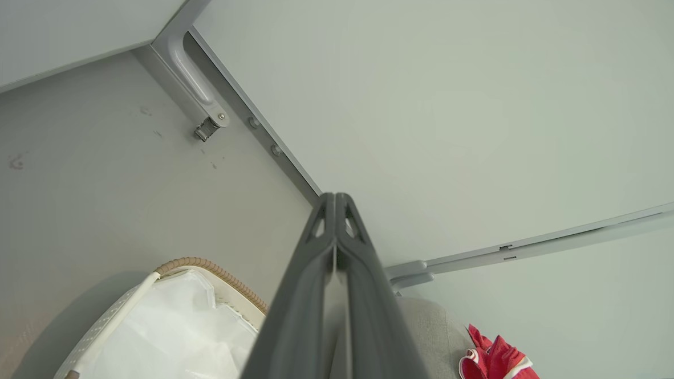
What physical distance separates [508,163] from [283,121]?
56.1 centimetres

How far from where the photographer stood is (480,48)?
1.729 ft

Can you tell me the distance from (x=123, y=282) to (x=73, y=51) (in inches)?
13.50

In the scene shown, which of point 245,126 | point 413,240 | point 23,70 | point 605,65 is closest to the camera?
point 23,70

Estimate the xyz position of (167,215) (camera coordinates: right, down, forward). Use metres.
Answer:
(-0.317, 0.049, 0.504)

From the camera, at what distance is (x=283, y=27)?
569mm

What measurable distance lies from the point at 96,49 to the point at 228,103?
35.8 cm

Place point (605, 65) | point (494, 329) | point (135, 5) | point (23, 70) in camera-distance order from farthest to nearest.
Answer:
point (494, 329), point (605, 65), point (135, 5), point (23, 70)

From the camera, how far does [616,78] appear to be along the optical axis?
0.506m

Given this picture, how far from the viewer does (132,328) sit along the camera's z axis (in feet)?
1.162

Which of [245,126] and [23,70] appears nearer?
[23,70]

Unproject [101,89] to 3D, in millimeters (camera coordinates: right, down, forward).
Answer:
(-427, -183, 469)

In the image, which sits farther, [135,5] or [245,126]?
[245,126]

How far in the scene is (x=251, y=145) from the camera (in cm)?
75.9

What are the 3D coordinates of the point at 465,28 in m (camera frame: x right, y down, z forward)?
(0.239, -0.300, 0.512)

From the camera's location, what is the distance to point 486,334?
1128 millimetres

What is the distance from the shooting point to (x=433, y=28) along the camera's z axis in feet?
1.713

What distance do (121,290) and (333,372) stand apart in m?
0.497

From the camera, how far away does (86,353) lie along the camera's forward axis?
0.780ft

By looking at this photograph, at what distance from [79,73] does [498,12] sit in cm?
74.6

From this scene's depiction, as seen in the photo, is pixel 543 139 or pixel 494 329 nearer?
pixel 543 139

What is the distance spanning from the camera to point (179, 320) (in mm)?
412

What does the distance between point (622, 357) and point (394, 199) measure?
119.9 centimetres
